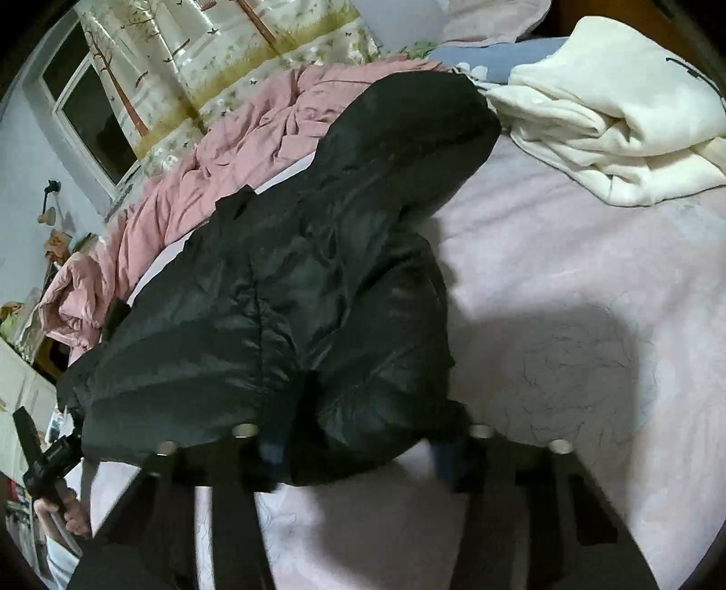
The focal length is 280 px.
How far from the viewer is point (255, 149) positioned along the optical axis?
474 mm

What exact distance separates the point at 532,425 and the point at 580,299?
2.46 inches

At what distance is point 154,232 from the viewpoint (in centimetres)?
59.4

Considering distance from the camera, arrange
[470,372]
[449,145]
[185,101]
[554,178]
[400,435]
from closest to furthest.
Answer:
[400,435] < [470,372] < [554,178] < [449,145] < [185,101]

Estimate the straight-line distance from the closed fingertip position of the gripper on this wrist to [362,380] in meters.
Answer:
0.032

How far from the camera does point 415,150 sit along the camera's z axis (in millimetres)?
197

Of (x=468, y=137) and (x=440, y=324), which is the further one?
(x=468, y=137)

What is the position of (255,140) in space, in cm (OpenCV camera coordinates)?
(-22.7, -35.2, 48.8)

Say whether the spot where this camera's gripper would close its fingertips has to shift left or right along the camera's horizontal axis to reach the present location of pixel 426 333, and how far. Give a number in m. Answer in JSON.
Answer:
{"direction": "right", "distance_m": 0.024}

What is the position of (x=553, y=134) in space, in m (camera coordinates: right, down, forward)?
(0.152, -0.136, 0.150)

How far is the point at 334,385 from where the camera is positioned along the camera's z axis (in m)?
0.105

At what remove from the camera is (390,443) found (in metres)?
0.085

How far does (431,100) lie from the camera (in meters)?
0.184

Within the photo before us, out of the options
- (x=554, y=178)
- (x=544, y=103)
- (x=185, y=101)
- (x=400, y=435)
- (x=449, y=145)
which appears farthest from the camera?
(x=185, y=101)

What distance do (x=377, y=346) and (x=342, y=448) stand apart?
0.134ft

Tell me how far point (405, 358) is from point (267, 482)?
0.207ft

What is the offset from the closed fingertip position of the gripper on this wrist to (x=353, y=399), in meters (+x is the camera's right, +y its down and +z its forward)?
(-0.004, -0.004, -0.034)

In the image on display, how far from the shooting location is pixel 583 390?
0.076 m

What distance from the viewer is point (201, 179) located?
0.572m

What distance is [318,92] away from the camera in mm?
454

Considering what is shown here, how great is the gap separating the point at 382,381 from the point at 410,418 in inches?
0.67

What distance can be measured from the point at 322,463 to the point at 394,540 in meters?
0.041

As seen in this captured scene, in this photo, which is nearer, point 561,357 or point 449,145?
point 561,357

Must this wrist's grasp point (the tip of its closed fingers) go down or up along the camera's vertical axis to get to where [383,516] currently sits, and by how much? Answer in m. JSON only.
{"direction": "down", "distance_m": 0.042}

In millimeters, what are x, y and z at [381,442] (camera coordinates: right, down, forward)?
(7, 46, 86)

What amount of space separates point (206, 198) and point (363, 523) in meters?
0.642

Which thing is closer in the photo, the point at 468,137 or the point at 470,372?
the point at 470,372
